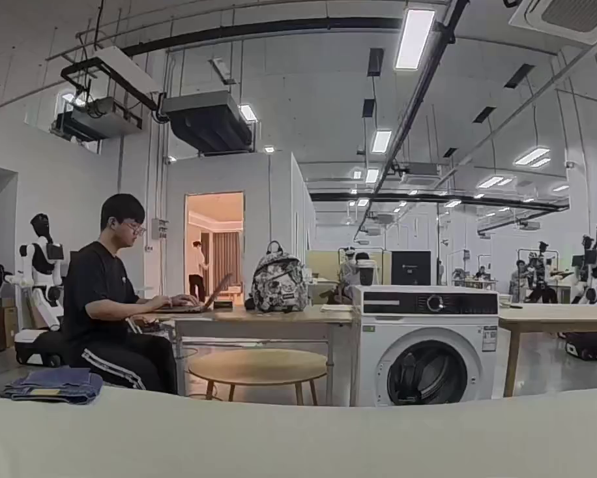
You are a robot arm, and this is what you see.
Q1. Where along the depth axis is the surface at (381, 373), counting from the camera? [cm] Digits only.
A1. 141

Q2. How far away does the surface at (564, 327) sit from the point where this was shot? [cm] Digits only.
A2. 136

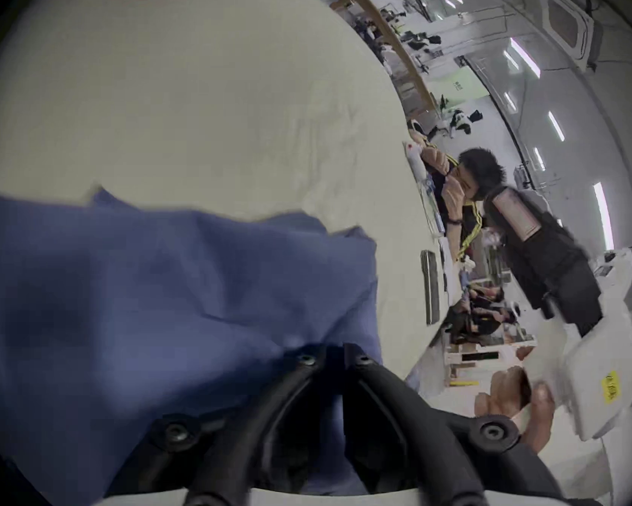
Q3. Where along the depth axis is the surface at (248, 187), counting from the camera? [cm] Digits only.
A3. 13

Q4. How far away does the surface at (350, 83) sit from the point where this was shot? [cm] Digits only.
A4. 32

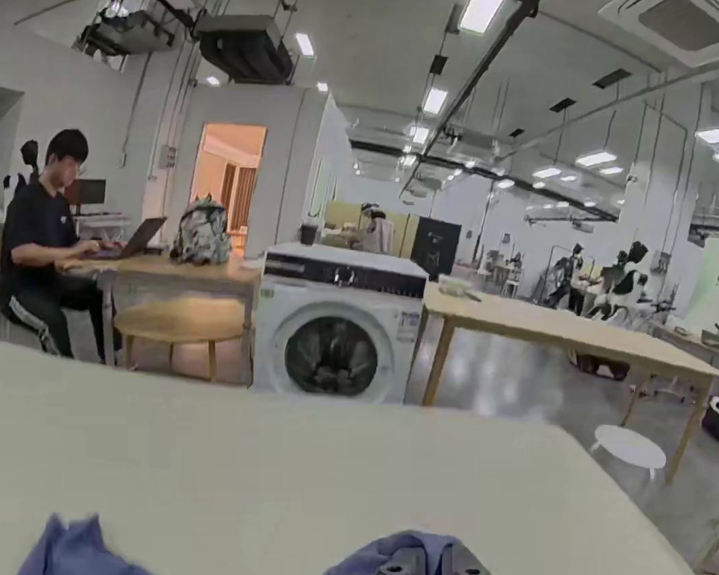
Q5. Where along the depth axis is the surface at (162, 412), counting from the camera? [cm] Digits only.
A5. 73

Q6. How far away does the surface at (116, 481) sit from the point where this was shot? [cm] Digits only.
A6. 49

